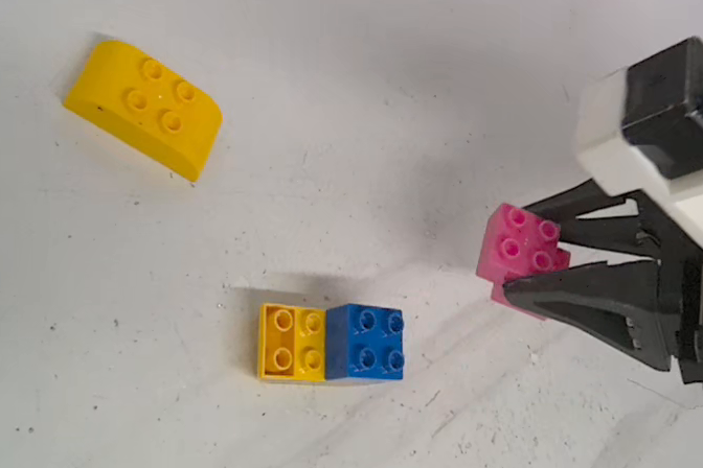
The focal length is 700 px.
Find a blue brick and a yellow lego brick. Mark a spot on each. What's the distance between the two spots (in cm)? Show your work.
Blue brick: pixel (363, 331), depth ~ 32.1 cm
Yellow lego brick: pixel (133, 96), depth ~ 29.9 cm
Offset in the image plane ~ 13.7 cm
Depth offset = 32.1 - 29.9 = 2.2 cm
Distance = sqrt(offset in the image plane**2 + depth offset**2) = sqrt(13.7**2 + 2.2**2) = 13.9 cm
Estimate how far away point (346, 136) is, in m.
0.393
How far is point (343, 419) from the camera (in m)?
0.350
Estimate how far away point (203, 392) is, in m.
0.310
